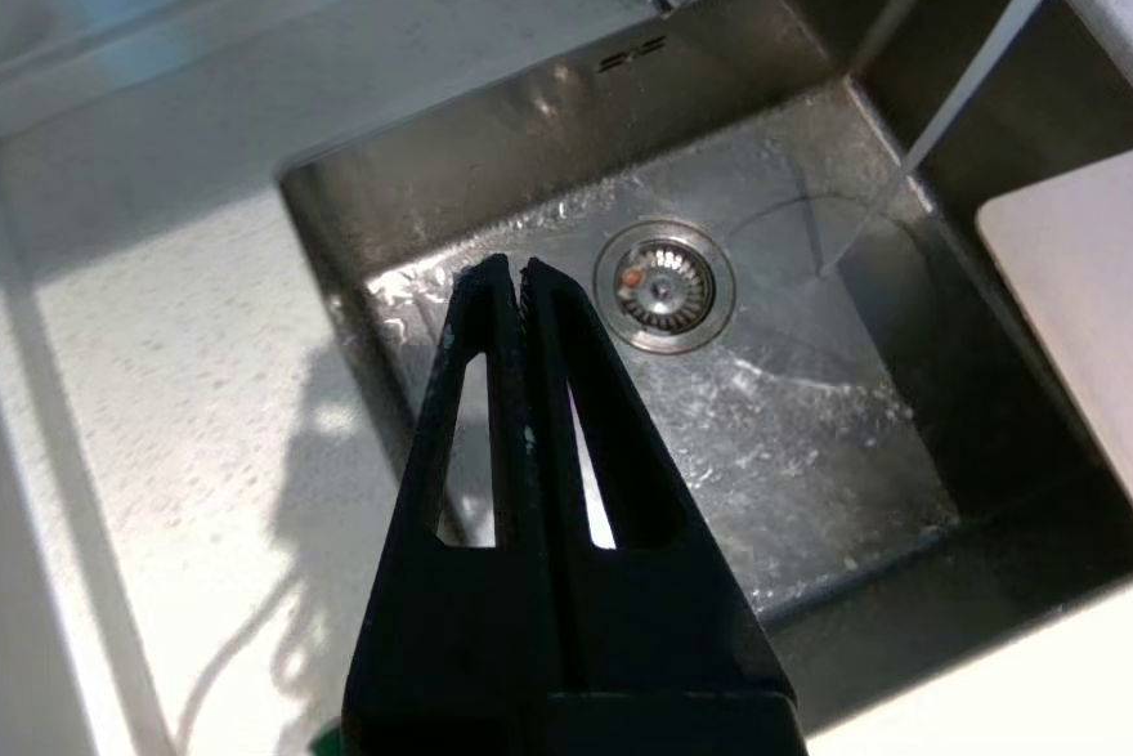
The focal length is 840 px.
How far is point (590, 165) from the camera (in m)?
0.67
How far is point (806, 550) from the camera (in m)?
0.61
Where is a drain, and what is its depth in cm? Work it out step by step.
Pixel: (664, 283)
Endpoints: (664, 222), (664, 352)
Apparent size = 352 - 222 = 130 px
Actual size: about 11.1 cm
Depth = focal length * actual size / apparent size = 840 * 11.1 / 130 = 71.7 cm
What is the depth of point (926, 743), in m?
0.39
